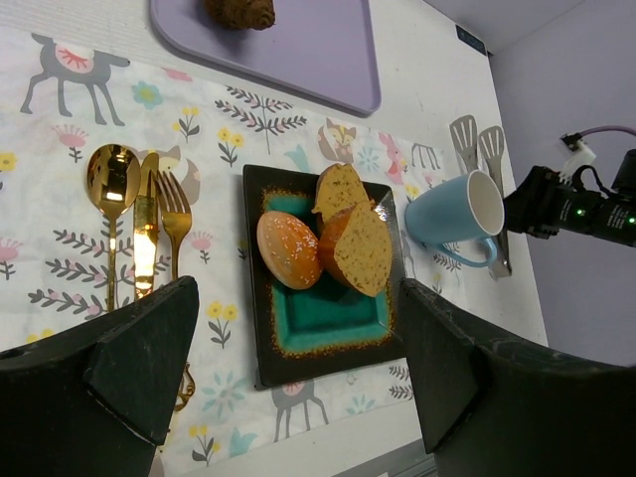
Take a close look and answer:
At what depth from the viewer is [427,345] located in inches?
4.45

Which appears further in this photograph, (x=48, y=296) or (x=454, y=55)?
(x=454, y=55)

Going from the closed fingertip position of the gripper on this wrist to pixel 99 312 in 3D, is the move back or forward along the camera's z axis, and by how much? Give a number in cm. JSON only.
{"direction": "forward", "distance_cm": 14.2}

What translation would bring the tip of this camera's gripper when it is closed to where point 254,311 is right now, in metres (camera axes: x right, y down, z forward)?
(-0.044, 0.045, 0.200)

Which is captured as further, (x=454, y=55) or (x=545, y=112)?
(x=545, y=112)

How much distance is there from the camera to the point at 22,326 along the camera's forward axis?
0.26 meters

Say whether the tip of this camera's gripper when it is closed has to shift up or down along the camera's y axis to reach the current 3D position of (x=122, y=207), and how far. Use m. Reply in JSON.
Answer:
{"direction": "up", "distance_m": 0.045}

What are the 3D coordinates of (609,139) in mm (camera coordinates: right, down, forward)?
(547, -188, 704)

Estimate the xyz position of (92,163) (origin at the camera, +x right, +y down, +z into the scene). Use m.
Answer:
(-0.168, -0.061, 0.299)

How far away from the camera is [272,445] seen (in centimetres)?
35.2

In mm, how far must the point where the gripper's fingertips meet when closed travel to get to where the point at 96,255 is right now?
217

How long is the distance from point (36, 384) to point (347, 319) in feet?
1.23

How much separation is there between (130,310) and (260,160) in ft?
1.05

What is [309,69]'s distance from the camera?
48.0 cm

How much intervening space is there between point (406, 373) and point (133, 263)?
33.7 cm

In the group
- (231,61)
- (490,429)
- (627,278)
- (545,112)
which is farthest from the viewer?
(545,112)

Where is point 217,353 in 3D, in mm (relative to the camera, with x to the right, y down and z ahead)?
(-81, 97, 339)

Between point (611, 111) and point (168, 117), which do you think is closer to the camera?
point (168, 117)

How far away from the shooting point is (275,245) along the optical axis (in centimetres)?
34.1

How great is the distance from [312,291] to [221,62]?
25.3cm

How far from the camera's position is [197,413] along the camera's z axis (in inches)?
12.54

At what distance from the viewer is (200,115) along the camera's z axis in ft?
1.24

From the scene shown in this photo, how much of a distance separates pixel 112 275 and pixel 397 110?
451 mm

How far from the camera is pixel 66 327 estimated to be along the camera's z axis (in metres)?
0.28

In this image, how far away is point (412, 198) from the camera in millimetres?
554

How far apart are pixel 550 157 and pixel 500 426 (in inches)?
33.91

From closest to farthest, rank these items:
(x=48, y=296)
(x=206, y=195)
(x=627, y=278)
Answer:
(x=48, y=296), (x=206, y=195), (x=627, y=278)
